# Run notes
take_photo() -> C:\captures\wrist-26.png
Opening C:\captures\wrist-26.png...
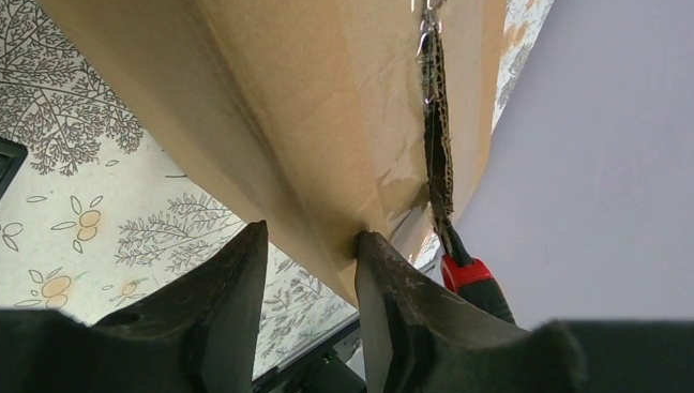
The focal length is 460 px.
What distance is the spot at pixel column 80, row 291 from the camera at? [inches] It's 8.7 inches away.
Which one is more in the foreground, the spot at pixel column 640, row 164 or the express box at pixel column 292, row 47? The express box at pixel column 292, row 47 is the nearer one.
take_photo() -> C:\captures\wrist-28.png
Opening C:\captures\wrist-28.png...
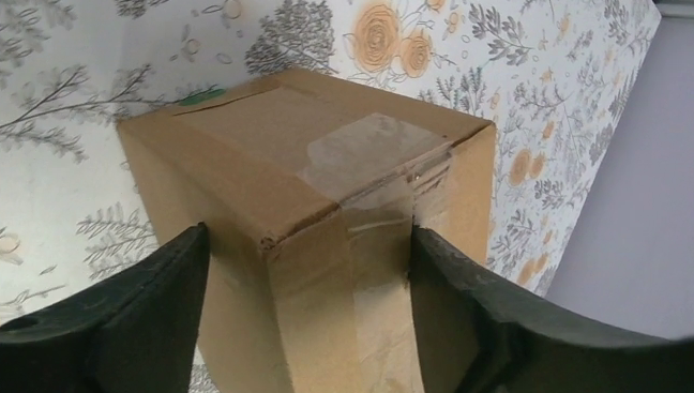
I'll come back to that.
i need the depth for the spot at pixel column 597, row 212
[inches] It's about 26.3 inches away.
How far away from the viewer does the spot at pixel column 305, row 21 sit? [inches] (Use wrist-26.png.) 3.1 inches.
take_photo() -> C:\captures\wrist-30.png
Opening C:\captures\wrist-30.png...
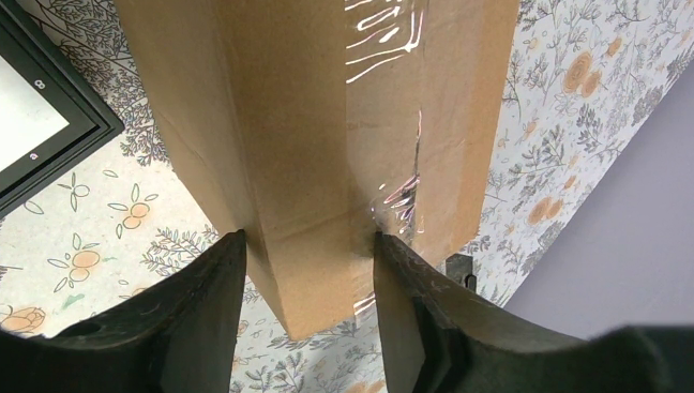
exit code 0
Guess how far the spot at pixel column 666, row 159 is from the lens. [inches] It's roughly 24.2 inches from the lens.
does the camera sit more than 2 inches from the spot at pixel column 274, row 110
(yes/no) Yes
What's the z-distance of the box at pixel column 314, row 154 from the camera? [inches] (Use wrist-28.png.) 5.5 inches.
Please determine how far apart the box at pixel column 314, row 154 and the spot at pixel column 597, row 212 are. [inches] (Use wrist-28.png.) Best guess: 25.2 inches.
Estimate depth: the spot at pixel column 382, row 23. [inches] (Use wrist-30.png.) Around 4.1 inches.
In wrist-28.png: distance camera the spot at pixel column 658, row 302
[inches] Maybe 24.3 inches.
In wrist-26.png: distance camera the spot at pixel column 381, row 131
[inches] The spot at pixel column 381, row 131 sits about 4.8 inches away.
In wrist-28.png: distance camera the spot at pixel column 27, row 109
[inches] That's 6.3 inches.
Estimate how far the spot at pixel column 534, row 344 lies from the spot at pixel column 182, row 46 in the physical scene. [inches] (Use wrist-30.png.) It's about 3.9 inches.
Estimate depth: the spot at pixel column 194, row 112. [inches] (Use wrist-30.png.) I'd say 5.0 inches.
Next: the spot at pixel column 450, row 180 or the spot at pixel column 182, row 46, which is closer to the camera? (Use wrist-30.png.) The closer one is the spot at pixel column 182, row 46.
